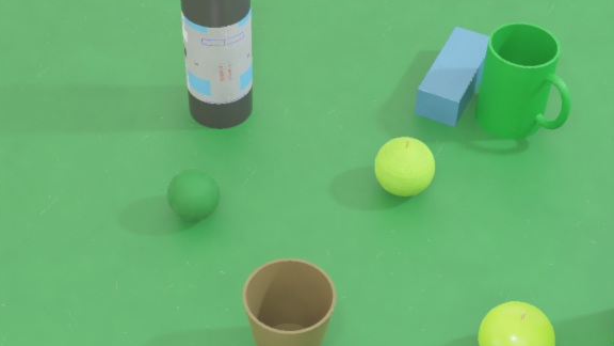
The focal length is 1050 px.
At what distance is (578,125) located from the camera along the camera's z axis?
4.092ft

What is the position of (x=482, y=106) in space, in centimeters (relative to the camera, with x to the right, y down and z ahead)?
(20.3, -7.7, 122.5)

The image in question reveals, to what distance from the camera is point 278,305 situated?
1.02 m

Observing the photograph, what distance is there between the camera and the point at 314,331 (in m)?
0.94

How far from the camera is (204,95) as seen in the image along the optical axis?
1196 mm

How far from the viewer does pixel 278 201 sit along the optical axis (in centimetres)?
115.4

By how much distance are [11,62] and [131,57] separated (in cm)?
14.9

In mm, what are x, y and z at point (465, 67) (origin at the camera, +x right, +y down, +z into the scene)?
(187, -124, 1253)

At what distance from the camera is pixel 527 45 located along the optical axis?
48.11 inches

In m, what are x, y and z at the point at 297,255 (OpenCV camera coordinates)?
(-0.010, 0.086, 1.102)

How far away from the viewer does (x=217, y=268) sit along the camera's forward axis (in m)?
1.09

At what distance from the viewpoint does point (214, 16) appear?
3.643 ft

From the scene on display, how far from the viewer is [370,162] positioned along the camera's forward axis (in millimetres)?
1198
